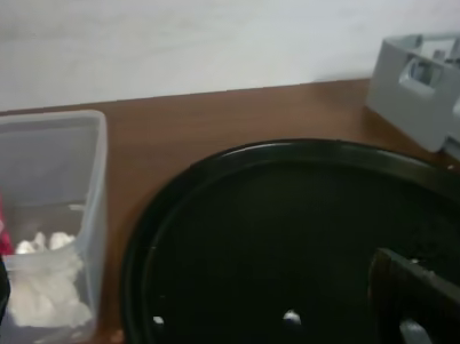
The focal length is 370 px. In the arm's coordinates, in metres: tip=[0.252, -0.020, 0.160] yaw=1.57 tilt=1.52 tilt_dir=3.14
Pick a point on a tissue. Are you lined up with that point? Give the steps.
Tissue: at (47, 274)
Where the gripper would land if it went straight down: below the picture
Offset right in the picture: about -0.086 m
Offset up in the picture: about 0.084 m
Picture right, in the arm's axes = (cos(yaw), sin(yaw)) = (cos(1.57), sin(1.57)) = (0.001, 1.000)
Picture up, in the arm's axes = (-sin(yaw), cos(yaw)) = (-1.000, 0.001)
Move = offset right * picture right + offset up * picture up = -0.086 * (0.001, 1.000) + 0.084 * (-1.000, 0.001) = (-0.084, -0.086) m
Target = tip + move = (0.252, -0.020) + (-0.084, -0.086) = (0.168, -0.106) m
Distance to move = sqrt((-0.084)^2 + (-0.086)^2) = 0.120 m
Lined up (within 0.02 m)? 0.120 >= 0.02, so no
